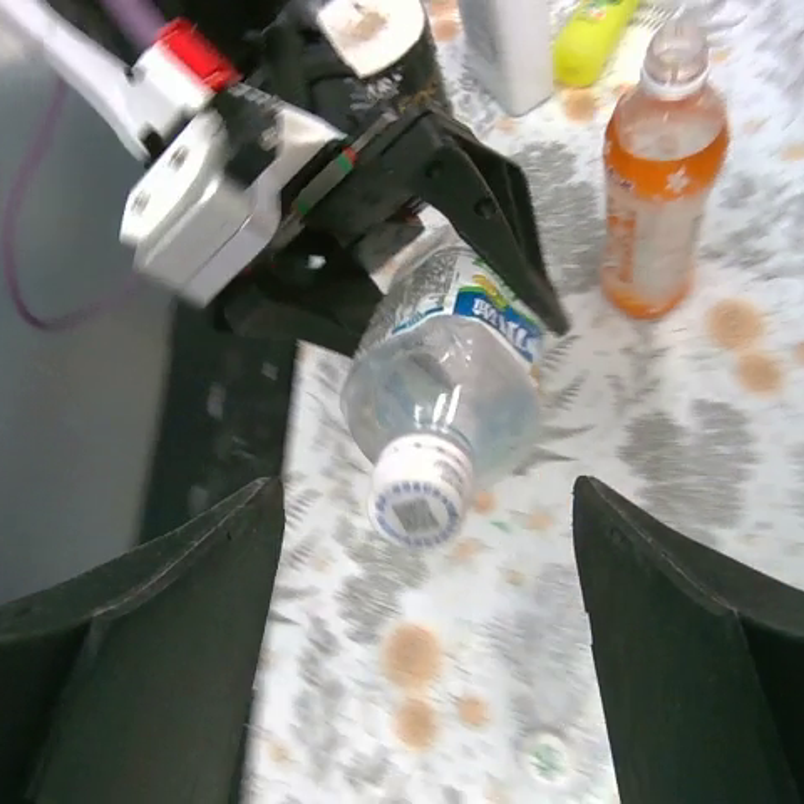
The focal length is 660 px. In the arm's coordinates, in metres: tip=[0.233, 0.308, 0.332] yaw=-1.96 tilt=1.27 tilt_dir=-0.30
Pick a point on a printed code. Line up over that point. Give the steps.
Printed code: pixel (416, 515)
Where the gripper would land: (467, 531)
Gap right in the picture ≈ -0.014 m
Gap up in the picture ≈ 0.004 m
Picture right, in the arm's axes = (cos(yaw), sin(yaw)) = (cos(-1.96), sin(-1.96)) = (-0.379, -0.925)
Picture up, in the arm's axes = (-sin(yaw), cos(yaw)) = (0.925, -0.379)
Move = gap right × picture right + gap up × picture up = -0.014 × (-0.379, -0.925) + 0.004 × (0.925, -0.379) = (0.009, 0.011) m
Goal = tip + move = (0.233, 0.308) + (0.009, 0.011) = (0.242, 0.319) m
Length of the move = √(0.009² + 0.011²) = 0.014 m
Already lined up (within 0.02 m)? 0.014 < 0.02, so yes
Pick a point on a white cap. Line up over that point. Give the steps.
White cap: pixel (422, 476)
Where the gripper would land: (467, 531)
Gap right in the picture ≈ -0.010 m
Gap up in the picture ≈ 0.014 m
Picture right, in the arm's axes = (cos(yaw), sin(yaw)) = (cos(-1.96), sin(-1.96)) = (-0.379, -0.925)
Picture up, in the arm's axes = (-sin(yaw), cos(yaw)) = (0.925, -0.379)
Move = gap right × picture right + gap up × picture up = -0.010 × (-0.379, -0.925) + 0.014 × (0.925, -0.379) = (0.017, 0.004) m
Goal = tip + move = (0.233, 0.308) + (0.017, 0.004) = (0.250, 0.312) m
Length of the move = √(0.017² + 0.004²) = 0.017 m
Already lined up (within 0.02 m)? 0.017 < 0.02, so yes
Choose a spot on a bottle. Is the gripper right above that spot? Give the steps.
Bottle: pixel (669, 129)
Where the gripper would land: (467, 531)
Gap right in the picture ≈ 0.086 m
Gap up in the picture ≈ 0.209 m
Picture right, in the arm's axes = (cos(yaw), sin(yaw)) = (cos(-1.96), sin(-1.96)) = (-0.379, -0.925)
Picture up, in the arm's axes = (-sin(yaw), cos(yaw)) = (0.925, -0.379)
Move = gap right × picture right + gap up × picture up = 0.086 × (-0.379, -0.925) + 0.209 × (0.925, -0.379) = (0.161, -0.159) m
Goal = tip + move = (0.233, 0.308) + (0.161, -0.159) = (0.394, 0.149) m
Length of the move = √(0.161² + (-0.159)²) = 0.226 m
Lined up (within 0.02 m)? 0.226 ≥ 0.02, so no
